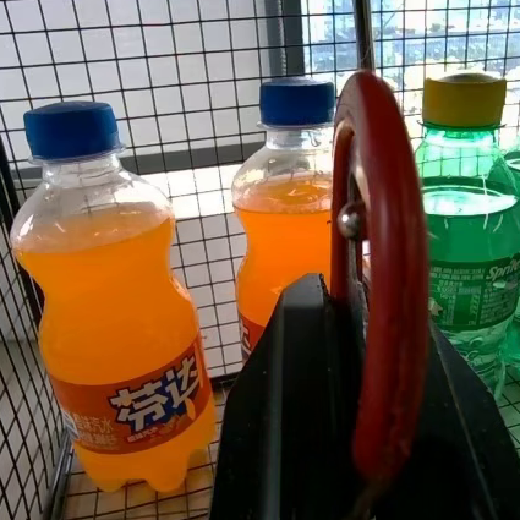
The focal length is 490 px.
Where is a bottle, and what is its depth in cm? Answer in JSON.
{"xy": [92, 234], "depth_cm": 17.3}
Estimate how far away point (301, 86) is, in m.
0.191
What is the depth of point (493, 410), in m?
0.065
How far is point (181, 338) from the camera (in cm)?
19.8
